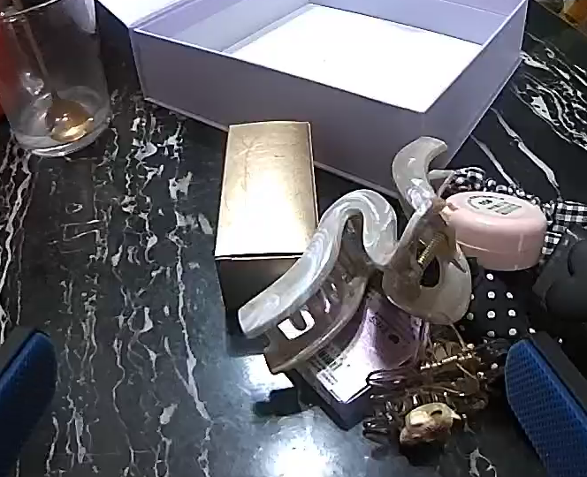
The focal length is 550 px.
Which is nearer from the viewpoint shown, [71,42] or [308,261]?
[308,261]

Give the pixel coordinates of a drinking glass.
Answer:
(40, 59)

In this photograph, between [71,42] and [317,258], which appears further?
[71,42]

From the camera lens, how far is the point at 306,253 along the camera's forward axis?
0.207 metres

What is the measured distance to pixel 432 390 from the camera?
0.186 m

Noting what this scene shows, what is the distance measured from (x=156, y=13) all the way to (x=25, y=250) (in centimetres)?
19.6

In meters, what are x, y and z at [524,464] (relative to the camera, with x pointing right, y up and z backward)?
(0.089, -0.090, -0.185)

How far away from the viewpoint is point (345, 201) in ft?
0.729

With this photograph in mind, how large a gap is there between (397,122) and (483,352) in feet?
0.410

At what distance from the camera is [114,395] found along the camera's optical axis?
21.7cm

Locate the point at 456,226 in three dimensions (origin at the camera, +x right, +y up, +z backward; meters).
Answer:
(0.067, 0.004, -0.217)

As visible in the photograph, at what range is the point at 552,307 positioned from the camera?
20.7 centimetres

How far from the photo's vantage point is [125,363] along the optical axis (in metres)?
0.228

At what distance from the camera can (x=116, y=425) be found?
206mm

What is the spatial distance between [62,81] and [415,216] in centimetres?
24.1

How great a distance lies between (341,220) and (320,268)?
0.085 ft

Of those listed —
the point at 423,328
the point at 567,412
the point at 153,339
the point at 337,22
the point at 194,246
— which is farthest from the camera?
the point at 337,22

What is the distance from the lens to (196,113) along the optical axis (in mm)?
360
